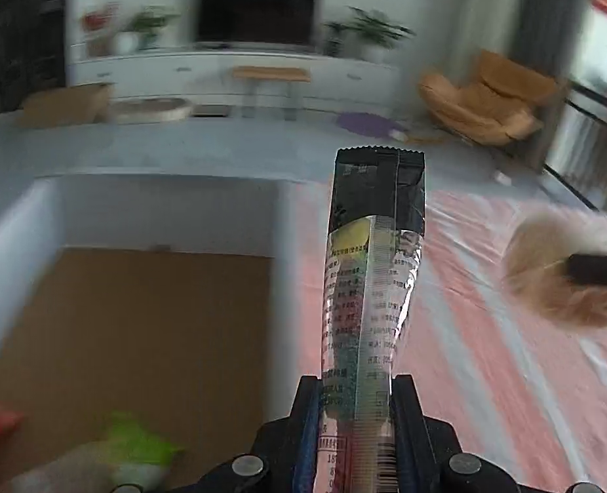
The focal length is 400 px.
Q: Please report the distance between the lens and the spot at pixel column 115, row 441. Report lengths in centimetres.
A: 25
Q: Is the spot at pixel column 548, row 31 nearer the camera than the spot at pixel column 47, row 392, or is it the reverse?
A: spot at pixel column 47, row 392
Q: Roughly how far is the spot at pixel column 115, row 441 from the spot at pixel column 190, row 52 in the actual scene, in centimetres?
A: 269
